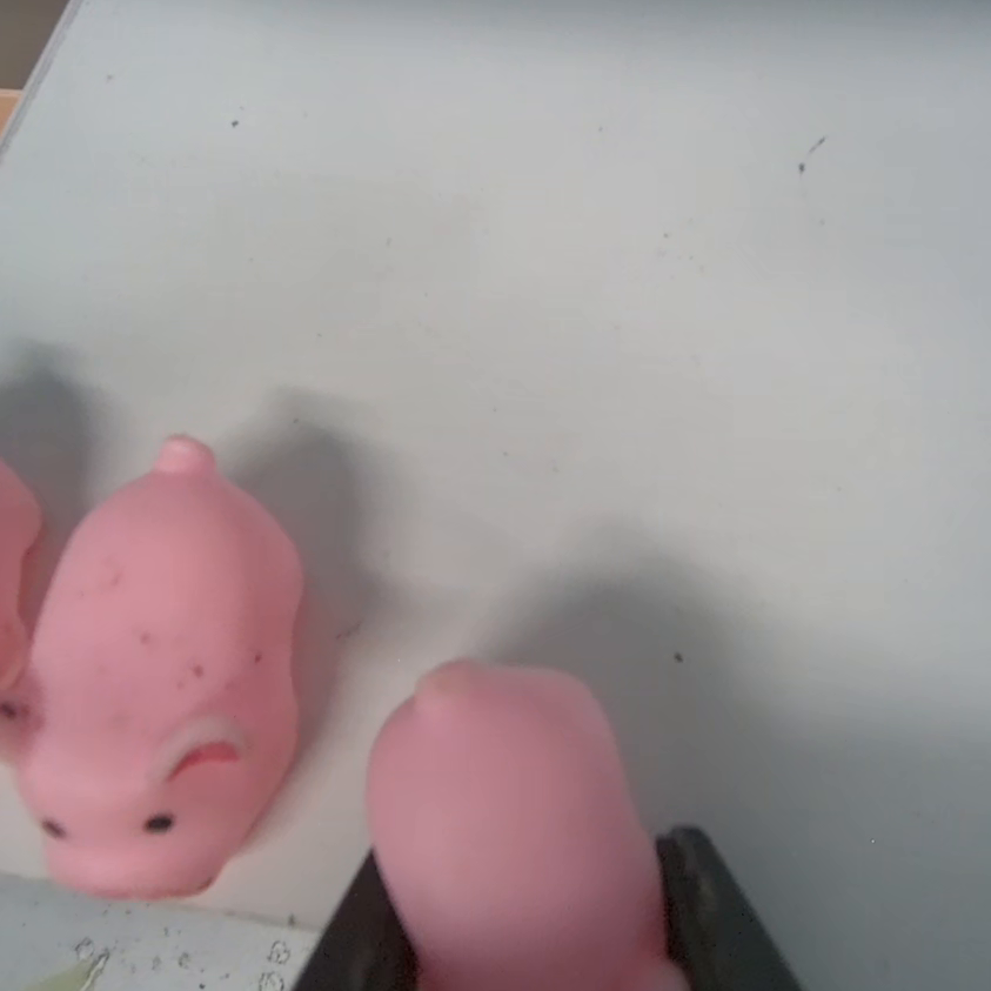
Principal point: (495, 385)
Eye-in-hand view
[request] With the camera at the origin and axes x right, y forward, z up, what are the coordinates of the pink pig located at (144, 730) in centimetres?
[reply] (-4.1, 8.7, -3.3)
